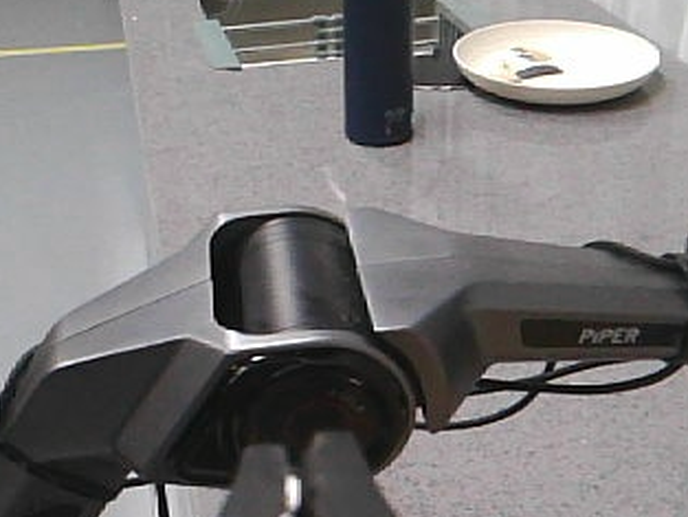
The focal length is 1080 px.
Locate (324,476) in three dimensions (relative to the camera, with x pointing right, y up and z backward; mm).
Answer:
(-2, -21, -103)

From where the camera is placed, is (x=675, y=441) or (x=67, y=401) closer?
(x=67, y=401)

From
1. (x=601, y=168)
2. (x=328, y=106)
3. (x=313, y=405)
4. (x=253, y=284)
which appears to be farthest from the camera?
(x=328, y=106)

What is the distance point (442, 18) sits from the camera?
1431 millimetres

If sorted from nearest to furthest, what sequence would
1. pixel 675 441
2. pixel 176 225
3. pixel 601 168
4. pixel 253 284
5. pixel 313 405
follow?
pixel 313 405 → pixel 253 284 → pixel 675 441 → pixel 176 225 → pixel 601 168

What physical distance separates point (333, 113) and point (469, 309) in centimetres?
83.0

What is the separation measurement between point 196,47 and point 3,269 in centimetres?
139.3

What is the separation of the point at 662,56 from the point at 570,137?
0.28m

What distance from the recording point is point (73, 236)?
8.860 ft

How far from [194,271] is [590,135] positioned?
811 mm

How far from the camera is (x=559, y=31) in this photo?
1.30 m

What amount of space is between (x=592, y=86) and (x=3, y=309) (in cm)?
165.9

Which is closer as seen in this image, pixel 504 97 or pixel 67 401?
pixel 67 401

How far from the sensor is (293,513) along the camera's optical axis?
3.75 inches

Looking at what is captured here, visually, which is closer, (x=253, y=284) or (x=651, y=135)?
(x=253, y=284)

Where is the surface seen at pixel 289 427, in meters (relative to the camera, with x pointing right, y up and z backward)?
(-0.016, -0.049, -0.313)

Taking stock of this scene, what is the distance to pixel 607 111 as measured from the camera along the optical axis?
45.24 inches

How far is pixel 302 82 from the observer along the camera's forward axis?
4.058 feet

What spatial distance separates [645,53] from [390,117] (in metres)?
0.34

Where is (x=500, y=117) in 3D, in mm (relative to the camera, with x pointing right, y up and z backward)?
(162, 147, -1133)

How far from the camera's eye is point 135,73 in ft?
4.14

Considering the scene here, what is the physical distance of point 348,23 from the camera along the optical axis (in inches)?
40.34

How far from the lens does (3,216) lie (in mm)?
2796
